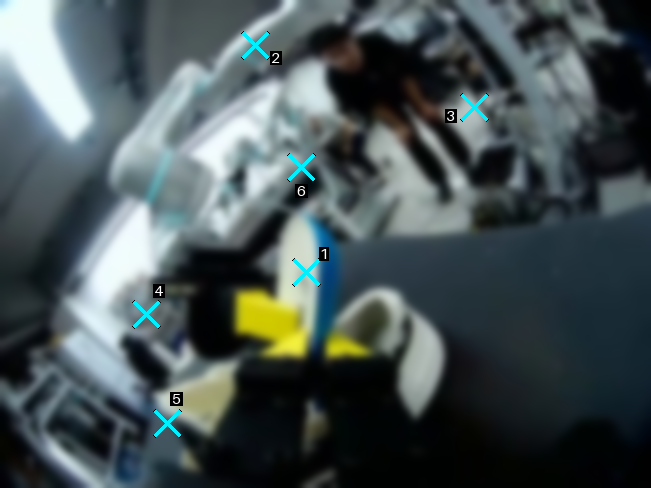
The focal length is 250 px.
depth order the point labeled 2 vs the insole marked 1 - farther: point labeled 2
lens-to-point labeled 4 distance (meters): 3.53
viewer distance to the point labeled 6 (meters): 1.86
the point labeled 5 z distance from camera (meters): 0.35
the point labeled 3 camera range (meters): 2.08
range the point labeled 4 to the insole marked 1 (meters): 4.93
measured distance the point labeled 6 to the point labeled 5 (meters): 1.82
